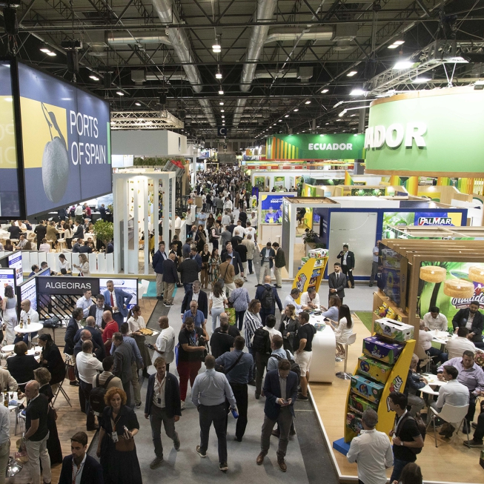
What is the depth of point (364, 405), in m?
5.266
